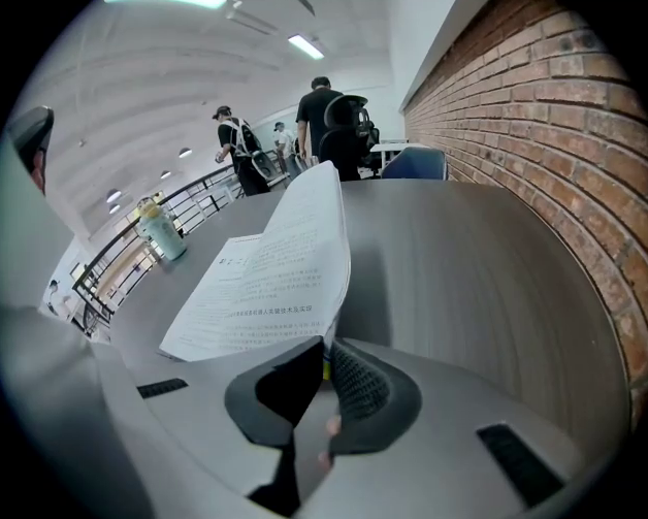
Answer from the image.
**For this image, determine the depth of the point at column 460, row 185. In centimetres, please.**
37.5 centimetres.

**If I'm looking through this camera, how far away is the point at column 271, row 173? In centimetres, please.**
243.6 centimetres.

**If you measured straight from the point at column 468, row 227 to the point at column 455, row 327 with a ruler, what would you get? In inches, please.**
8.4 inches.

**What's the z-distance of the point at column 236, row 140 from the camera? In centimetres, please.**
167.3 centimetres.

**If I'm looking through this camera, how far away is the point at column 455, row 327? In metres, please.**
0.119 metres.

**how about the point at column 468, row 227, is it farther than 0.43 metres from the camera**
No.

